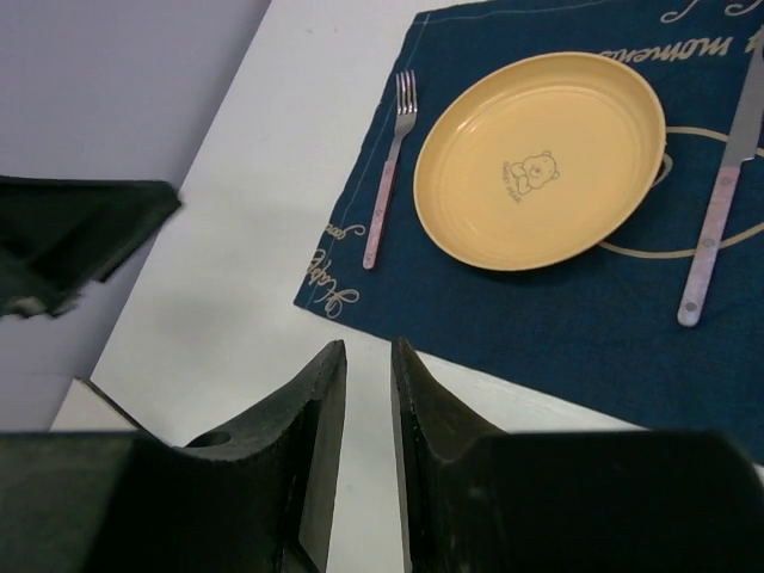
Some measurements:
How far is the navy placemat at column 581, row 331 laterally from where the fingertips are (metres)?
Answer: 0.147 metres right.
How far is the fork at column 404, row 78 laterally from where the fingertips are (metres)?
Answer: 0.028 metres right.
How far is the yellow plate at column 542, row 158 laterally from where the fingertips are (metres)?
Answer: 0.139 metres right.
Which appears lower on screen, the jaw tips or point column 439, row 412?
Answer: In the picture, point column 439, row 412 appears lower than the jaw tips.
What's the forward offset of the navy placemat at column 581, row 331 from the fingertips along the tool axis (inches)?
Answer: 4.4 inches ahead.
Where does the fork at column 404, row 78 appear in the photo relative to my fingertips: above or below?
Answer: The fork at column 404, row 78 appears above the fingertips in the photo.
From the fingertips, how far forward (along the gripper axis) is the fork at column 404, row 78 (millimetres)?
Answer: Estimated 415 millimetres.
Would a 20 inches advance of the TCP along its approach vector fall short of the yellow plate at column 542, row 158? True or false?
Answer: false
